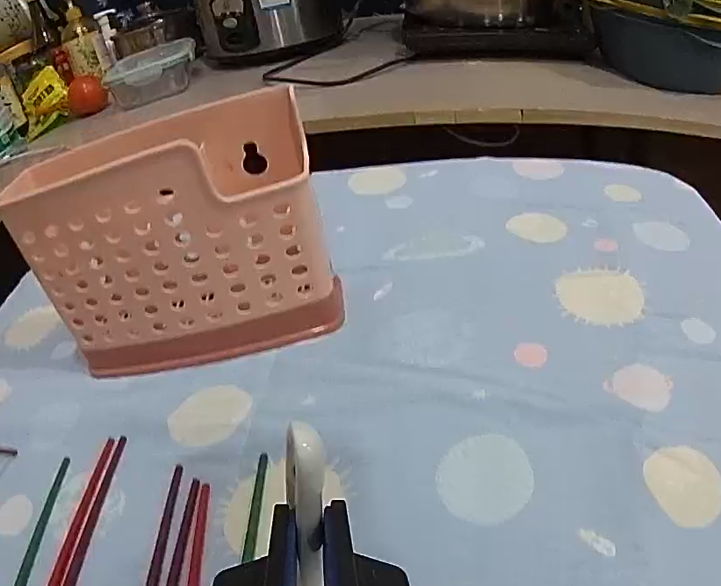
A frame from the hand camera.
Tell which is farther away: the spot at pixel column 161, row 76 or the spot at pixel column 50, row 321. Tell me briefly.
The spot at pixel column 161, row 76.
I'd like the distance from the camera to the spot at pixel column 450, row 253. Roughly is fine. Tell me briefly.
The camera is 390 mm from the spot at pixel column 450, row 253.
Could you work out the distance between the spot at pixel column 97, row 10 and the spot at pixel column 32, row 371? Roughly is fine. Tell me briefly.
Somewhere around 1081 mm.
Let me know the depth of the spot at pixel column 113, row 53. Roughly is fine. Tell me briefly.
964 mm.
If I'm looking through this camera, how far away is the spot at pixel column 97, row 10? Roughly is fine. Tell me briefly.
Depth: 1060 mm.
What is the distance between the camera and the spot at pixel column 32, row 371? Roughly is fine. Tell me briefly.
Estimated at 364 mm.
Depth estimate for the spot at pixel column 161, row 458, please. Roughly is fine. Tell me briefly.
Maybe 280 mm.
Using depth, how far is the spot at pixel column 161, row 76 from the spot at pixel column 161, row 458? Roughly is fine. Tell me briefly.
Roughly 675 mm.
